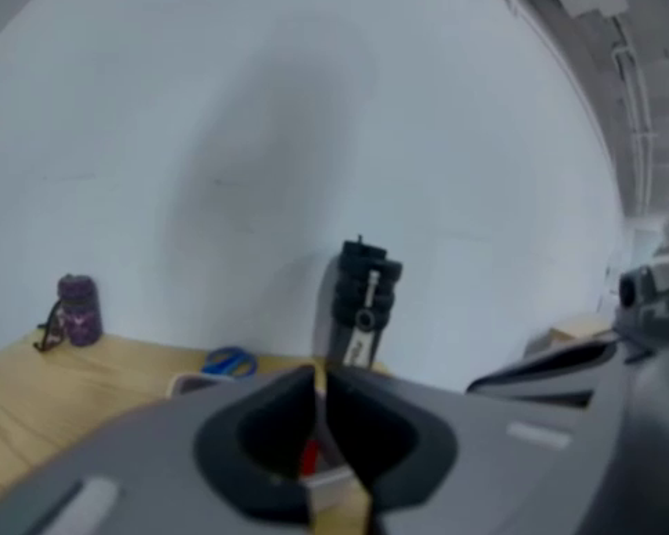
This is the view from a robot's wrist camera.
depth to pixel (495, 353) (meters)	0.521
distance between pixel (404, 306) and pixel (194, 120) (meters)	0.437
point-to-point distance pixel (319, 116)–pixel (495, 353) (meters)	0.737
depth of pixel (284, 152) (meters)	0.254
